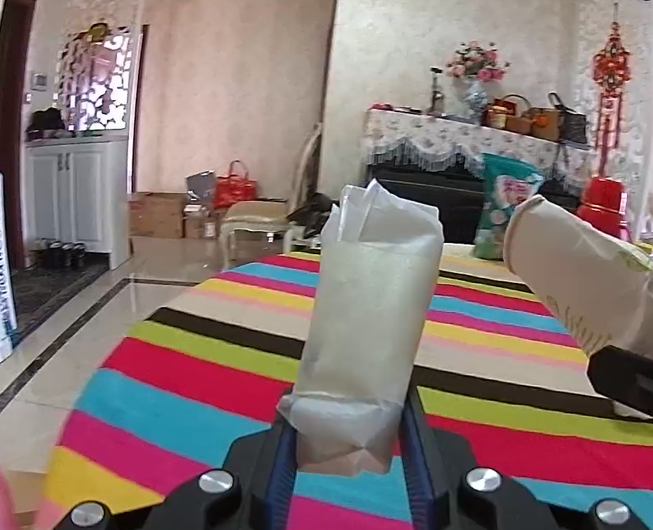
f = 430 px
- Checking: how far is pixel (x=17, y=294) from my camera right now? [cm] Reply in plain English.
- Roughly 224.4 cm from the viewpoint.
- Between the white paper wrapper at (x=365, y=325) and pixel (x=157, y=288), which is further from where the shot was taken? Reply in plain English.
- Pixel (x=157, y=288).
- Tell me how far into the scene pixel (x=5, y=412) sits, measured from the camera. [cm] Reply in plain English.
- About 125.2 cm.
